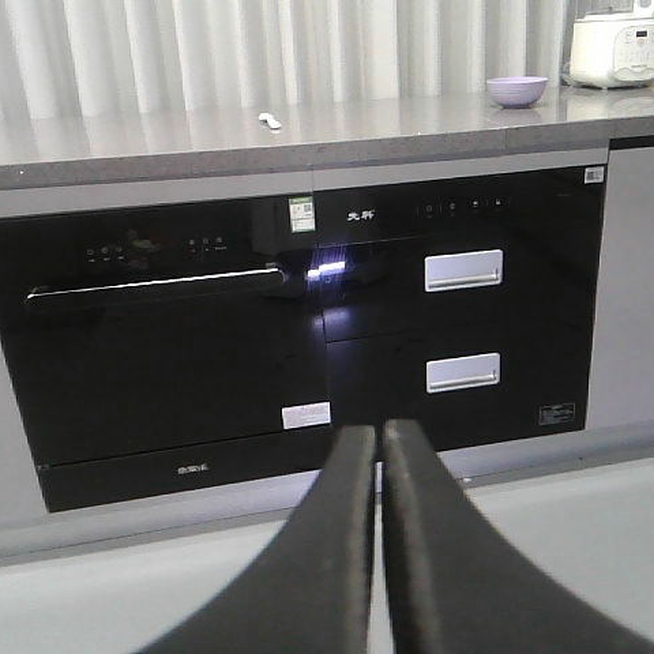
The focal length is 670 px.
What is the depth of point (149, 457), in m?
1.36
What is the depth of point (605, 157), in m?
1.32
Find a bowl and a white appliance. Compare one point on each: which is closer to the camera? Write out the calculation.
Bowl: pixel (518, 93), depth ≈ 144.6 cm
White appliance: pixel (615, 47), depth ≈ 165.8 cm
Compare the depths: 144.6 < 165.8
Closer to the camera: bowl
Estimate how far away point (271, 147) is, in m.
1.19
